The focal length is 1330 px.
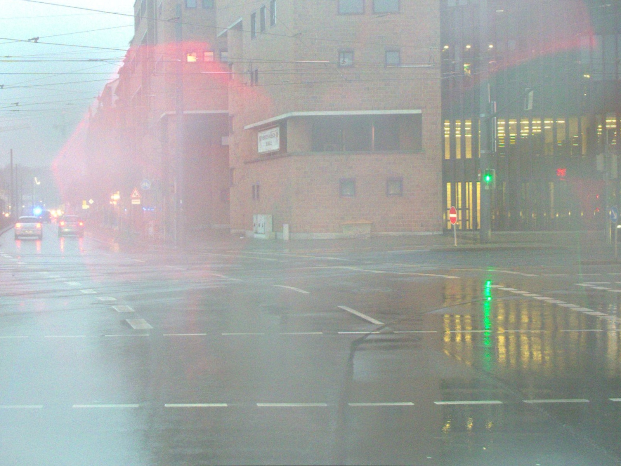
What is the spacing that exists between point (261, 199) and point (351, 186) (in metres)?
11.4

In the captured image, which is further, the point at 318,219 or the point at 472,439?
the point at 318,219

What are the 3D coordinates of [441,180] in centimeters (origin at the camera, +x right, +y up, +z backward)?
(673, 267, -6844)

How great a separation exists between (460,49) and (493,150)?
974 centimetres

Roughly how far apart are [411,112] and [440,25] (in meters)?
4.69

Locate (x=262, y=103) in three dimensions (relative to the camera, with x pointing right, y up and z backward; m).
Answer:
(-2.88, 7.66, -79.57)

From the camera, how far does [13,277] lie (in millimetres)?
59039

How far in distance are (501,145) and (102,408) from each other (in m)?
51.8

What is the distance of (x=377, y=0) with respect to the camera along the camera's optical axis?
68.4 meters

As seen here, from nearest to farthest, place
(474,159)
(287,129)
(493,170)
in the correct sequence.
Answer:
(493,170) → (474,159) → (287,129)

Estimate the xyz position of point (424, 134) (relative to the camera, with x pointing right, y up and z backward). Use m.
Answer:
(6.04, 5.20, -70.42)

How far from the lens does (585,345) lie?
44397 millimetres

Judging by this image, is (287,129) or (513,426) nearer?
(513,426)

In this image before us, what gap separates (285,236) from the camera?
238ft

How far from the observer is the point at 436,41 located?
68.3m

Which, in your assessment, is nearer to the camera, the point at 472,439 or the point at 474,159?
the point at 472,439

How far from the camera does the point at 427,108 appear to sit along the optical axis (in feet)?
224

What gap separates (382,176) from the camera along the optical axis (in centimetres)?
6859

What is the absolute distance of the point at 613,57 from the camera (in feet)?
144

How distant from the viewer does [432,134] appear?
230 feet

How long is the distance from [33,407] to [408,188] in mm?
60497

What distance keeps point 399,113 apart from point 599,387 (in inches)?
1089

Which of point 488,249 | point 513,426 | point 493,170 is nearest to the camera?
point 513,426
